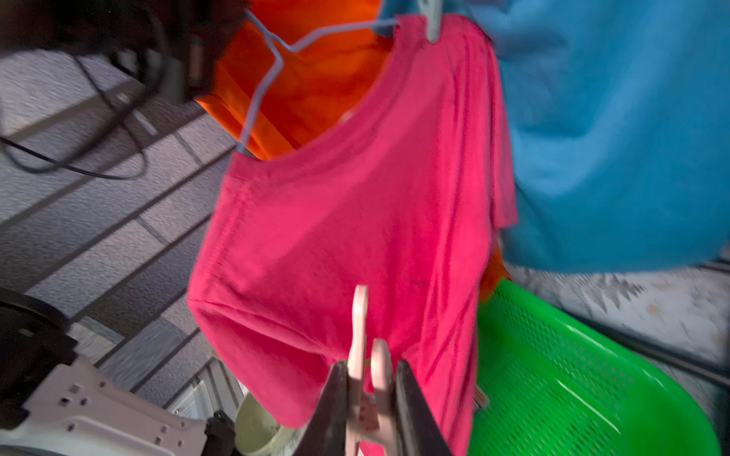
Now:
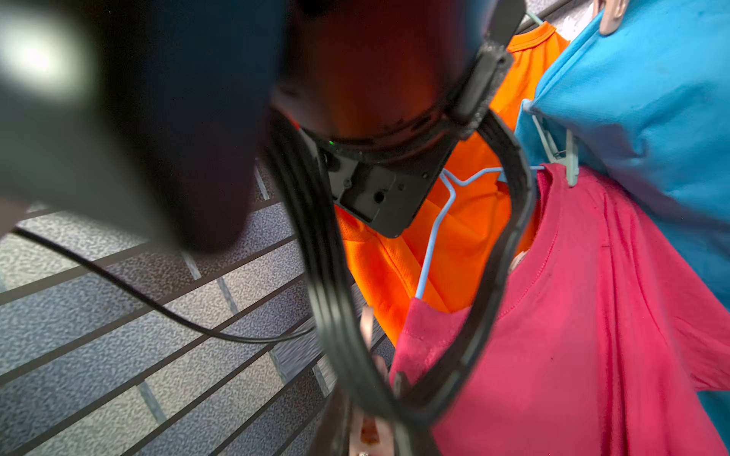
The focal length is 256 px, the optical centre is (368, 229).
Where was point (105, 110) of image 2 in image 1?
moved
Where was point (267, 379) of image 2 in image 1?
hidden
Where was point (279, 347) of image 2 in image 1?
hidden
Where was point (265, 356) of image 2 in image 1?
hidden
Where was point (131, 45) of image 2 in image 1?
moved
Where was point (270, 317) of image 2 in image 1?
hidden
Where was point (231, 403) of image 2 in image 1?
hidden
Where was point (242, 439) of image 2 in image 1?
hidden
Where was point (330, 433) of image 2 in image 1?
on the gripper
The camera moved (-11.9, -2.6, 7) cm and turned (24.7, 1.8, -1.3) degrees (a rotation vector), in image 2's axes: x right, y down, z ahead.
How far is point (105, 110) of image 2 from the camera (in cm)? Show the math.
In image 1: it moved, so can't triangulate
Depth by eye: about 2.7 cm
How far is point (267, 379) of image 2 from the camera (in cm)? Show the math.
In image 1: hidden, so can't triangulate
Depth by eye: about 51.5 cm
